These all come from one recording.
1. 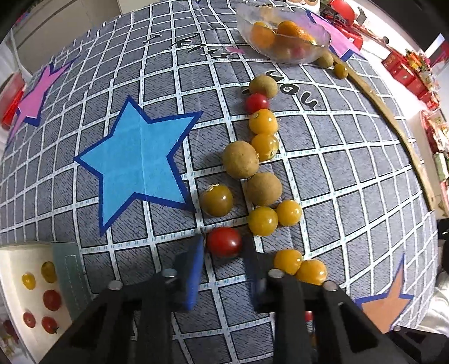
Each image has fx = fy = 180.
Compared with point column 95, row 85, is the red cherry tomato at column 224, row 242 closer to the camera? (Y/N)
Y

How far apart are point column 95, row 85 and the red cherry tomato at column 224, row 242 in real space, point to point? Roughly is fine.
About 0.24 m apart.

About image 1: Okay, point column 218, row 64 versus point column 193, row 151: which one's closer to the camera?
Going with point column 193, row 151.

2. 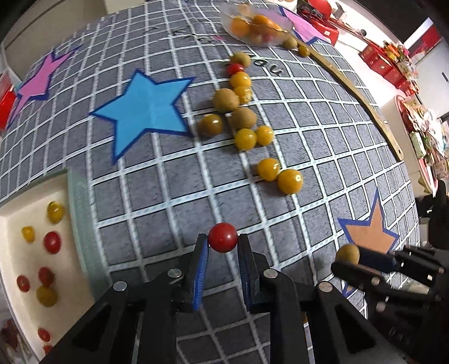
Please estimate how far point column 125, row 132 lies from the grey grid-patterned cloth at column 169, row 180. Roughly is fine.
My estimate is 0.07 m.

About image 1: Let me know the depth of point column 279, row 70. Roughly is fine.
Estimated at 0.17 m.

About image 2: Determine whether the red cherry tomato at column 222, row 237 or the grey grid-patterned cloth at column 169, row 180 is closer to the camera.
It looks like the red cherry tomato is nearer.

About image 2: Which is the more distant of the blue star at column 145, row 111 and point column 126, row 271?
It's the blue star at column 145, row 111.

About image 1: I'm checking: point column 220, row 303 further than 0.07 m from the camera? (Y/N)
Y

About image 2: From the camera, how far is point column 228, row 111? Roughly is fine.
Approximately 0.17 m.

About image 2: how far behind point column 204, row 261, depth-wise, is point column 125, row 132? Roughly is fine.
By about 0.07 m.

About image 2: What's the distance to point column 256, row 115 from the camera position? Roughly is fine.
Depth: 0.18 m.

